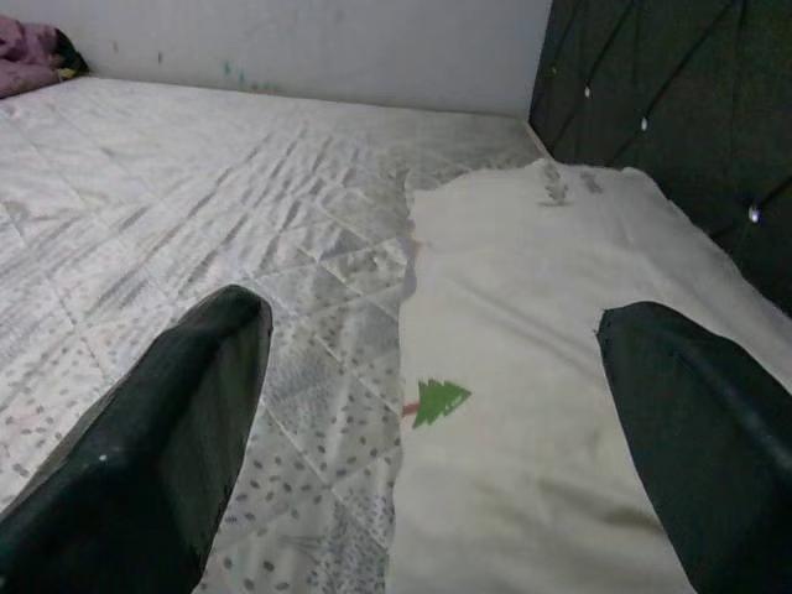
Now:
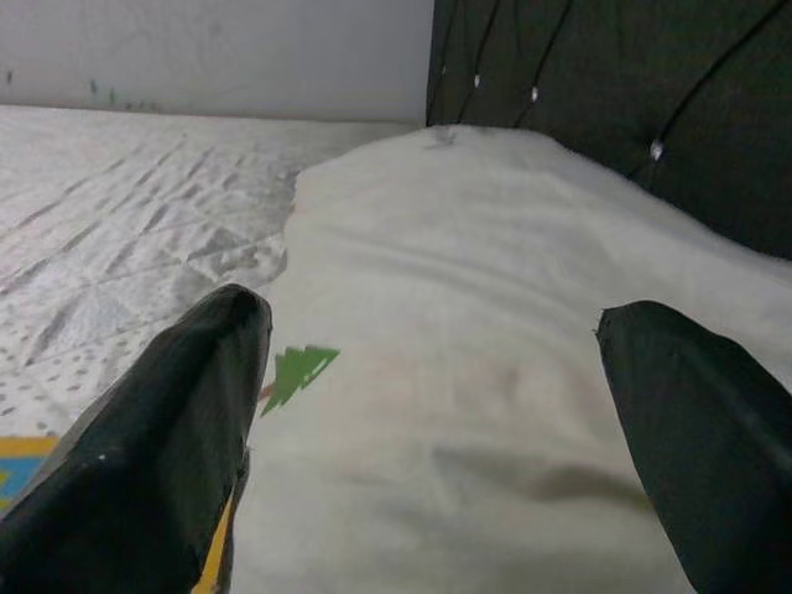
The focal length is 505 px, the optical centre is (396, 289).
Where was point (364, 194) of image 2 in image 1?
[486, 247]
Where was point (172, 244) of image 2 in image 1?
[307, 243]
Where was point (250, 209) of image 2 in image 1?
[368, 210]
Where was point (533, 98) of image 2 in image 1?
[643, 128]
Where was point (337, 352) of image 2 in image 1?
[470, 393]
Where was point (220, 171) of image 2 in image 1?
[339, 165]
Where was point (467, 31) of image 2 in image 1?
[582, 40]
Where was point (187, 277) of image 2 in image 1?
[322, 277]
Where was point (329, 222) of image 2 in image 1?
[458, 270]
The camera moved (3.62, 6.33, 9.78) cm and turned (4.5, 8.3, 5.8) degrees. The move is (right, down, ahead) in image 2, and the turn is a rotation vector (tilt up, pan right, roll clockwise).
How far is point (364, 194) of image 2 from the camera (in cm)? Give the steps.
Same point in image 1: (486, 247)
Lens distortion: small
With the camera's turn undone = (486, 247) rotated by (-4.5, -8.3, -5.8) degrees = (409, 282)
Parallax in y = 282 − 194 = 88 px
Pixels from centre = 282 − 289 = -7 px
Depth = (focal length × move down − pixels from centre × move ahead) / parallax = (505 × 6.33 − (-7) × 9.78) / 88 = (3196.65 − (-68.46)) / 88 = 3265.11 / 88 = 37.1 cm
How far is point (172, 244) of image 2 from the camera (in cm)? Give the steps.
Same point in image 1: (307, 243)
Lens distortion: small
With the camera's turn undone = (307, 243) rotated by (-4.5, -8.3, -5.8) degrees = (227, 295)
Parallax in x = 227 − 172 = 55 px
Pixels from centre = 227 − 396 = -169 px
Depth = (focal length × move right − pixels from centre × move ahead) / parallax = (505 × 3.62 − (-169) × 9.78) / 55 = (1828.1 − (-1652.82)) / 55 = 3480.92 / 55 = 63.3 cm
